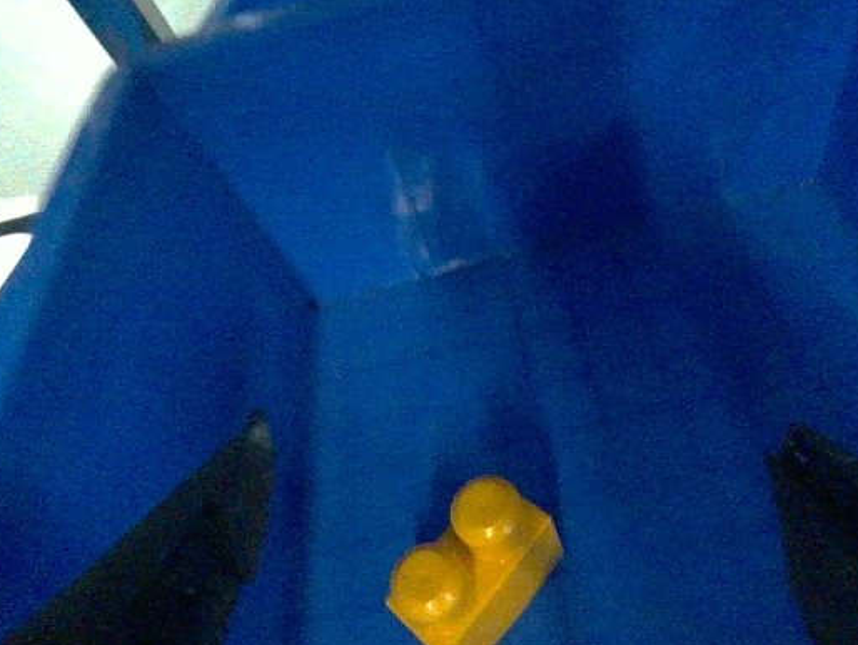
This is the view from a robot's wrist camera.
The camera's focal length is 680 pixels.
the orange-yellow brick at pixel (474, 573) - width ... 6.4cm
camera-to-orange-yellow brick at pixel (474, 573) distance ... 24.4cm
